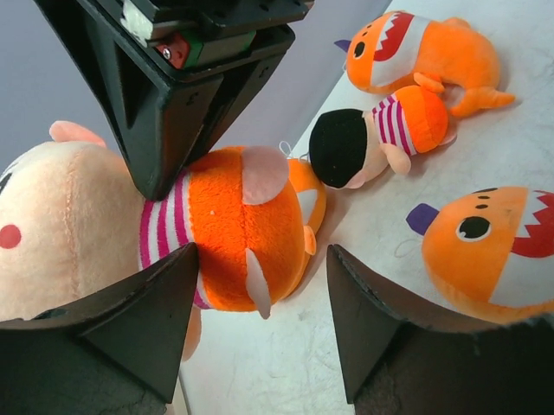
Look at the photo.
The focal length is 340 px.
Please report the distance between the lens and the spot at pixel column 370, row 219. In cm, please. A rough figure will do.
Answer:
I'd estimate 45 centimeters.
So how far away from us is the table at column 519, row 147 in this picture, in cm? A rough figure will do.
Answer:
It's 34 centimeters away.
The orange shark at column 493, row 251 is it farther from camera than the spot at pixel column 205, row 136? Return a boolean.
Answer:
True
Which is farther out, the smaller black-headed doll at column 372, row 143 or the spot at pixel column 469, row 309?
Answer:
It would be the smaller black-headed doll at column 372, row 143.
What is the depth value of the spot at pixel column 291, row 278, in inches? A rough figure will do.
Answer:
About 6 inches from the camera.
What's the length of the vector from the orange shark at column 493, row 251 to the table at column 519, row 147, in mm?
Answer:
Around 171 millimeters.
